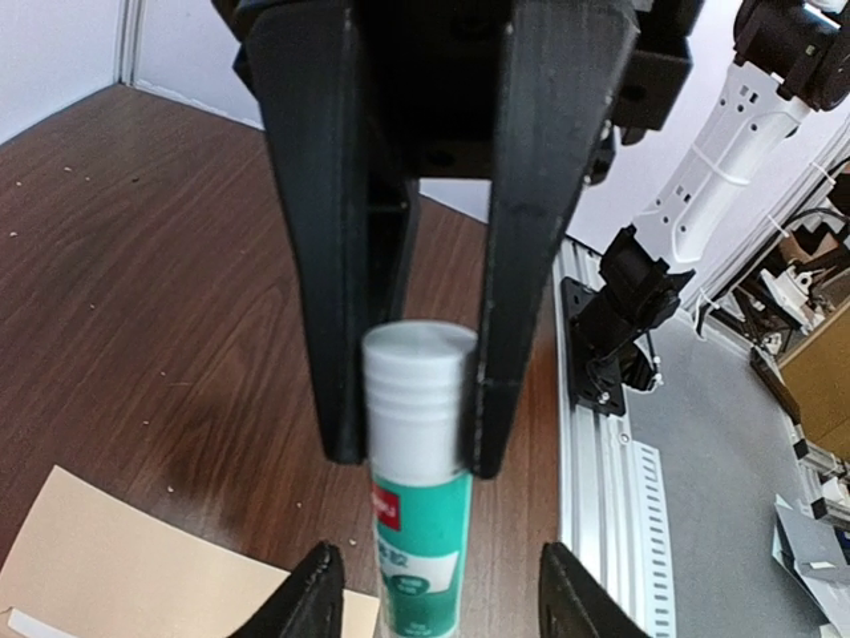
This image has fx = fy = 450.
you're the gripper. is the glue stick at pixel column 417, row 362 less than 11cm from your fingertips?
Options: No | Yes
Yes

